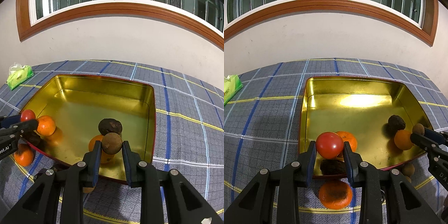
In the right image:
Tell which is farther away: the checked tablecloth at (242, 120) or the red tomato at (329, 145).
checked tablecloth

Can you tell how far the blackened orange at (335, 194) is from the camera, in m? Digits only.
0.093

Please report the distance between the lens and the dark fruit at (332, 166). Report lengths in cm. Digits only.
11.4

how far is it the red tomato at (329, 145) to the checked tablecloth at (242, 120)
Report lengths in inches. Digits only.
8.7

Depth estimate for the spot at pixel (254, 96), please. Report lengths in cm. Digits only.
22.5

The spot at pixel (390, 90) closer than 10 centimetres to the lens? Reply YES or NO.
NO.

